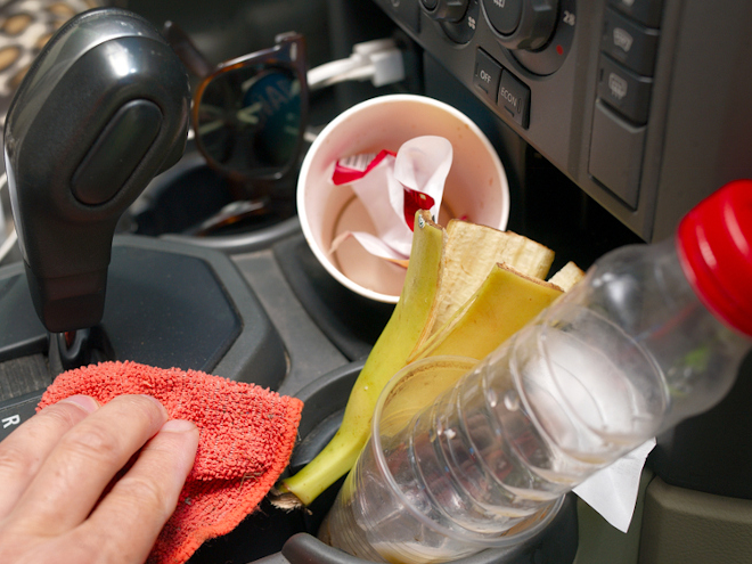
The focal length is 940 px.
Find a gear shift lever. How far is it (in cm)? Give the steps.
Location: (89, 152)
Opposite edges: (46, 327), (125, 10)
Apparent size = √((125 − 46)² + (327 − 10)²) = 327 px
Actual size ≈ 10.1 cm
Distance from the camera = focal length × actual size ÷ apparent size = 940 × 10.1 ÷ 327 = 29.0 cm
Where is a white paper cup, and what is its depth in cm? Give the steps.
Location: (374, 136)
Opposite edges: (305, 234), (483, 133)
Apparent size = √((483 − 305)² + (234 − 133)²) = 205 px
Actual size ≈ 8.5 cm
Distance from the camera = focal length × actual size ÷ apparent size = 940 × 8.5 ÷ 205 = 39.0 cm
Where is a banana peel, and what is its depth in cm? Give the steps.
Location: (438, 321)
Opposite edges: (274, 504), (520, 235)
Apparent size = √((520 − 274)² + (504 − 235)²) = 365 px
Actual size ≈ 12.3 cm
Distance from the camera = focal length × actual size ÷ apparent size = 940 × 12.3 ÷ 365 = 31.7 cm
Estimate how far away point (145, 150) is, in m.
0.297
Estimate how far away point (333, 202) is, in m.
0.410
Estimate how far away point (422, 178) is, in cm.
37.9
